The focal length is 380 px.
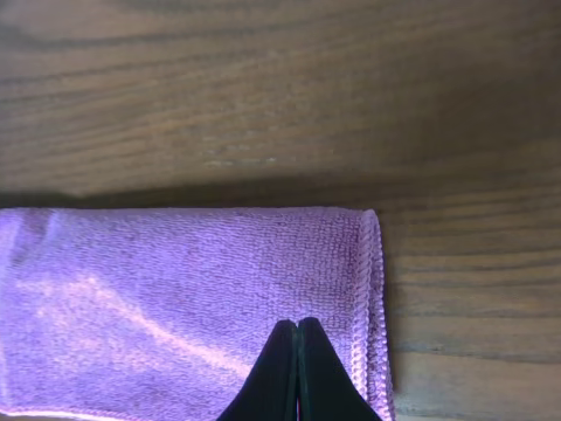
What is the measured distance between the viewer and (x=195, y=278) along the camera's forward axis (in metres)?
0.148

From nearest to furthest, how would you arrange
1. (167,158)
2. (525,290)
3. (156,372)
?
1. (525,290)
2. (156,372)
3. (167,158)

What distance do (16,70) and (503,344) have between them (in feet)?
0.912

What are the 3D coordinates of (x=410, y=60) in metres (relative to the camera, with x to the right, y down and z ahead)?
(0.055, -0.063, 0.157)

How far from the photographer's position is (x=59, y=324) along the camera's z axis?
17.3 centimetres

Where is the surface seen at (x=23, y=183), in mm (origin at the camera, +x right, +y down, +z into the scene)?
(-141, -15, 211)

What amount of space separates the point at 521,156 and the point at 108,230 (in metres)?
0.172

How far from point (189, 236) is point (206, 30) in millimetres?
103

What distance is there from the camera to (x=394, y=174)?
156 mm

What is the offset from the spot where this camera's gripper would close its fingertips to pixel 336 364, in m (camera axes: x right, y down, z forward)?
(0.007, -0.006, -0.026)

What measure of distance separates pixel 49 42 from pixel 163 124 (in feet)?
0.290

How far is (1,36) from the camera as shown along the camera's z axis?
22.0 centimetres

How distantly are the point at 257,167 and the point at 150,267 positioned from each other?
6.3cm

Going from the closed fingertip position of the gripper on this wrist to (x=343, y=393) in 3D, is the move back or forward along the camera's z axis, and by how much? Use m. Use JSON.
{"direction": "back", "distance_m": 0.036}

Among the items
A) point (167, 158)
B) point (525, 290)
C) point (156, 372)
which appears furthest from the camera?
point (167, 158)

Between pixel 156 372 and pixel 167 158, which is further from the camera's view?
pixel 167 158

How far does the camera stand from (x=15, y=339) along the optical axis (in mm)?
182

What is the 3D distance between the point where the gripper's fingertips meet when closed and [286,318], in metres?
0.040

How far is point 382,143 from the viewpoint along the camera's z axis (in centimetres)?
15.8

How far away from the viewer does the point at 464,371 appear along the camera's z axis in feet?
0.477

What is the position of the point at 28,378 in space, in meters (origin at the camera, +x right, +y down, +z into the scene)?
(-0.119, 0.080, 0.182)

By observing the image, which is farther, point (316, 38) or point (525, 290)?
point (316, 38)

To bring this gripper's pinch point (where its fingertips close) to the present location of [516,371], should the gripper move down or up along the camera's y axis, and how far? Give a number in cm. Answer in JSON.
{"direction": "down", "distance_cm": 2.7}

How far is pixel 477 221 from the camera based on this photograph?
14.7 centimetres

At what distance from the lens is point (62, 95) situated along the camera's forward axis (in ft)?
0.677

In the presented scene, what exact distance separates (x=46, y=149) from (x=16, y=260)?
63 mm

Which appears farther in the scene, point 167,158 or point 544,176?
point 167,158
